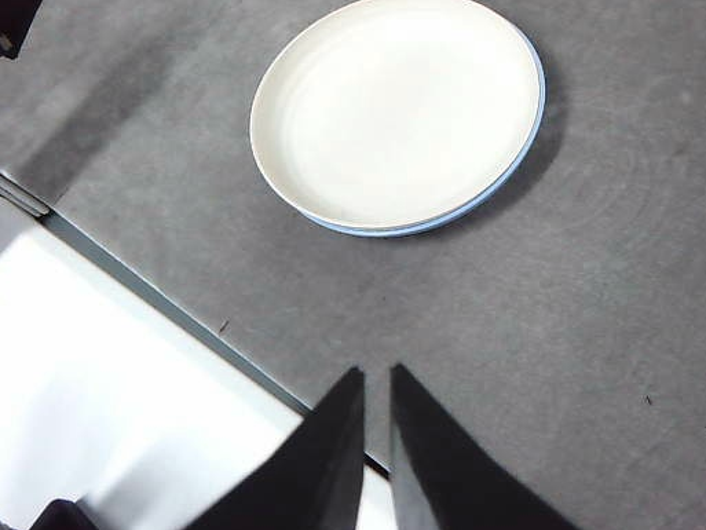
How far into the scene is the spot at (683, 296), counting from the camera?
33.7 cm
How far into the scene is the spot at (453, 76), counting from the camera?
44.1 cm
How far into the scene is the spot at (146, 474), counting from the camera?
40.1 cm
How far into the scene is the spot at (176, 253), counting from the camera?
47.0 cm
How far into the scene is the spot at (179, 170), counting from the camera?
50.6 cm
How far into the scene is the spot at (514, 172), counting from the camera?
38.0 cm
